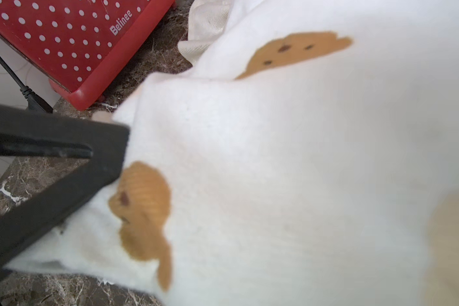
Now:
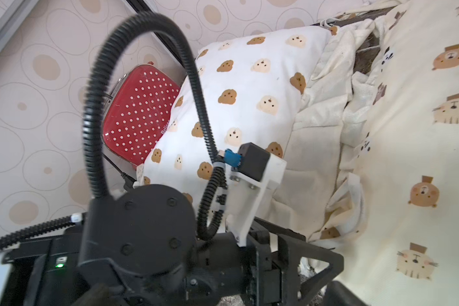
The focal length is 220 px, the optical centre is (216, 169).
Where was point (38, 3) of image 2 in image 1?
out of view
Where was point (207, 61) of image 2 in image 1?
out of view
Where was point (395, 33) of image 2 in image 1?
out of view
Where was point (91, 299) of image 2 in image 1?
on the gripper
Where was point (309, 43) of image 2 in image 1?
out of view
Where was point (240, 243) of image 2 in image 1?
out of view
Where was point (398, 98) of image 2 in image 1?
out of view
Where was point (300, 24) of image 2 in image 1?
out of view
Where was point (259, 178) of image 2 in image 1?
moved
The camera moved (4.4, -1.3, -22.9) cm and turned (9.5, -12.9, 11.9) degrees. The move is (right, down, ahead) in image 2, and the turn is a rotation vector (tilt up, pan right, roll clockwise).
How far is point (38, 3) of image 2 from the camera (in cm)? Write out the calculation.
Match in image 1: out of view, so can't triangulate
Estimated depth ≈ 53.9 cm
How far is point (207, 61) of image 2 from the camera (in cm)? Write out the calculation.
Match in image 1: out of view, so can't triangulate
Estimated depth ≈ 52.8 cm
